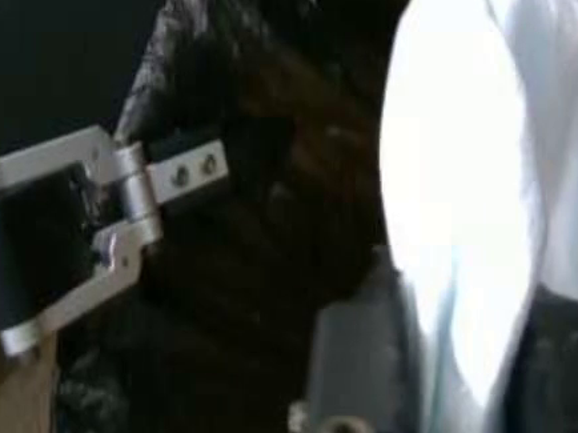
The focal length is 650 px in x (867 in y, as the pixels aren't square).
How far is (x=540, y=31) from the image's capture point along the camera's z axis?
108 mm

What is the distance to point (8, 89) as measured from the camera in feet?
1.961

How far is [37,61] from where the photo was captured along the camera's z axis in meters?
0.596

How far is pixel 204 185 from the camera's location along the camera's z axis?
0.735ft

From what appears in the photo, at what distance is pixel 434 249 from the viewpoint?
10.4 cm

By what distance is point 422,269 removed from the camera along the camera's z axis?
10.5 cm

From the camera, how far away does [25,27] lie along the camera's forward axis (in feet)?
1.906

